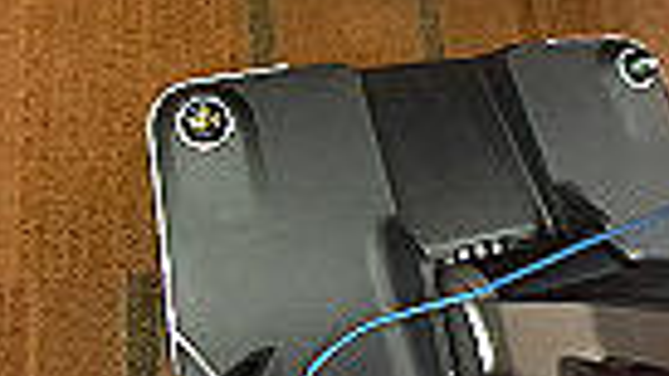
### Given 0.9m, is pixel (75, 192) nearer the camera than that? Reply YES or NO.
YES

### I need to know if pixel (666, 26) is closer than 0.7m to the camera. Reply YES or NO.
NO

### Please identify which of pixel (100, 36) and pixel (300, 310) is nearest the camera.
pixel (300, 310)

